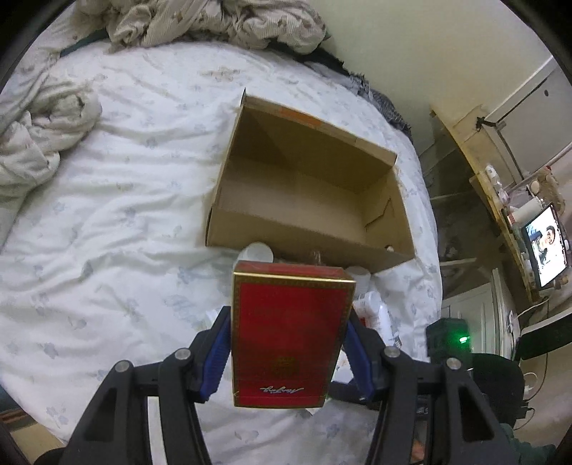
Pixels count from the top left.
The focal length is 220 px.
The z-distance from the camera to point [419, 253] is 45cm.
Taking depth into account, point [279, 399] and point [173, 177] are 31cm apart.
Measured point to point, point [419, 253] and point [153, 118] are 63cm apart.
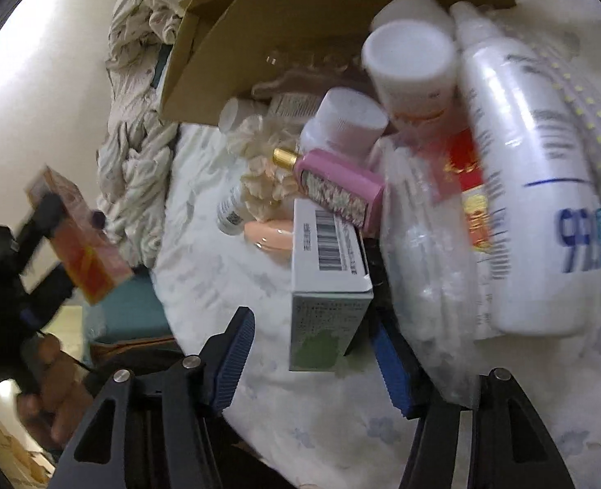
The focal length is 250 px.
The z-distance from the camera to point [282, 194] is 15cm.
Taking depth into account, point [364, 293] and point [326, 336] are 3cm apart.
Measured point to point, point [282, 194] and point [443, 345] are 12cm apart.
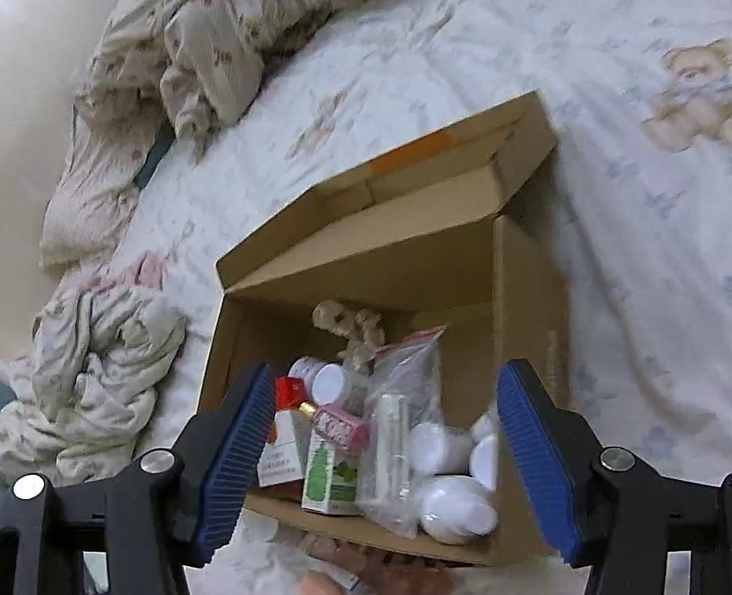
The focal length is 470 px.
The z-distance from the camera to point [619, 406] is 25cm.
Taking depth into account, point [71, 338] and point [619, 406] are 74cm apart.
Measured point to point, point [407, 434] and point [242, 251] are 26cm apart.
